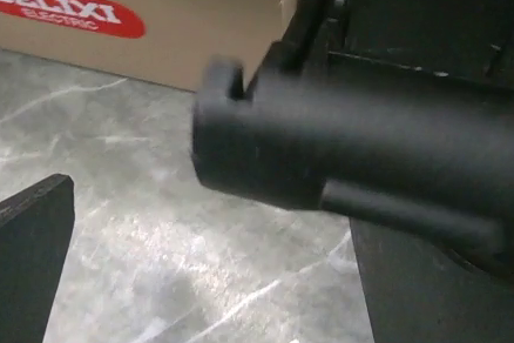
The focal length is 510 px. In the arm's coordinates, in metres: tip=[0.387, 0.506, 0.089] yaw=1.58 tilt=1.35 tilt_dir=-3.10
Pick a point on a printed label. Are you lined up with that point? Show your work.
Printed label: at (70, 11)
Where the gripper would land if it went straight down: (242, 246)
Error right in the image ≈ -0.055 m
Error up in the image ≈ 0.075 m
Image right, in the arm's axes = (cos(yaw), sin(yaw)) = (cos(1.58), sin(1.58)) = (-0.009, 1.000)
Image up, in the arm's axes = (-sin(yaw), cos(yaw)) = (-1.000, -0.009)
Move = error right * image right + error up * image up = -0.055 * (-0.009, 1.000) + 0.075 * (-1.000, -0.009) = (-0.075, -0.056) m
Goal = tip + move = (0.387, 0.506) + (-0.075, -0.056) = (0.312, 0.450) m
Distance to move = sqrt((-0.075)^2 + (-0.056)^2) = 0.094 m
Lined up (within 0.02 m)? 0.094 >= 0.02, so no
